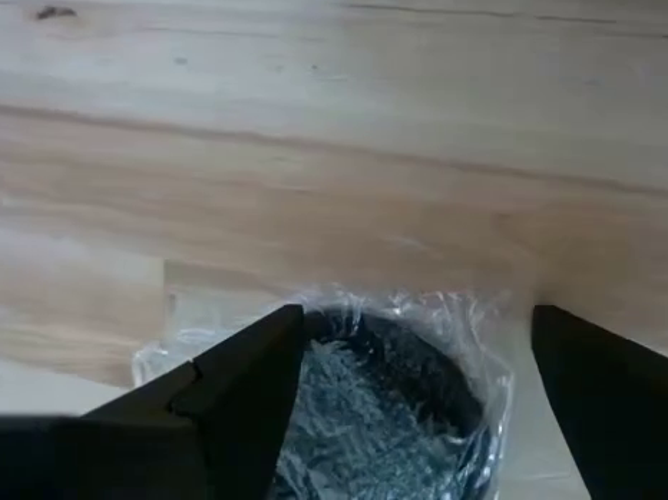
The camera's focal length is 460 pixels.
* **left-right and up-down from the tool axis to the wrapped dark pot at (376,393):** left: 10 mm, down: 17 mm
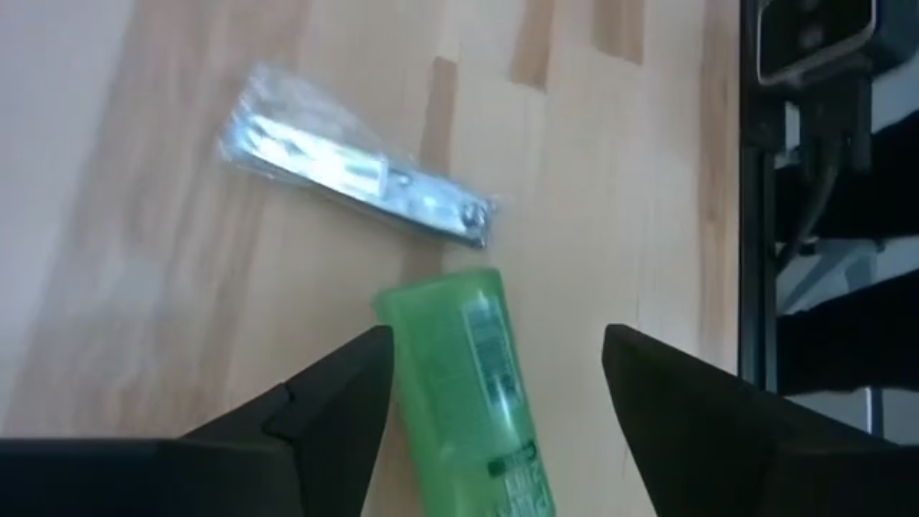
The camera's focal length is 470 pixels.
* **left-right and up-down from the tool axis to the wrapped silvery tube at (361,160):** left: 41 mm, up: 37 mm
